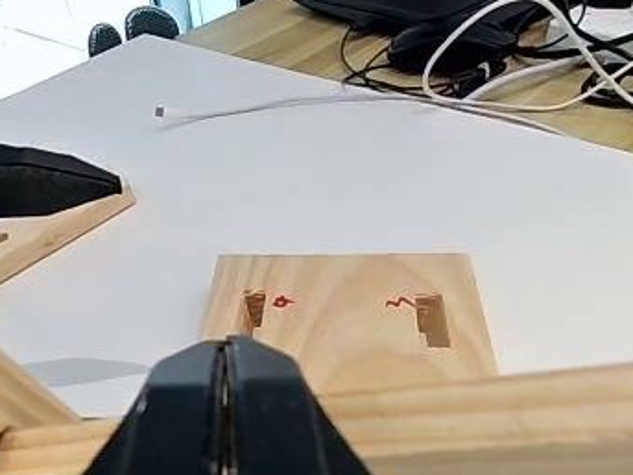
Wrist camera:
**Compare the spot at (250, 370) with the spot at (224, 244): which one is closer to the camera?**
spot at (250, 370)

**Can you estimate how far the spot at (67, 376) is from the spot at (216, 298) in centimeters? Number only.**
8.8

**I'm checking: the spot at (266, 24) further than 30cm from the camera?**
yes

**Estimate how far from the lens the spot at (47, 206) is. In centimeters, please. Number only.**
21.8

**What's the z-distance of the spot at (578, 69) from the camera in centimeters? Number only.**
47.4

**Say the depth of the spot at (216, 298). In centimeters, please. Number only.**
25.8

**How far apart are the spot at (224, 244) and the spot at (578, 69) in real space, point to point in centimeters? Number only.**
30.8

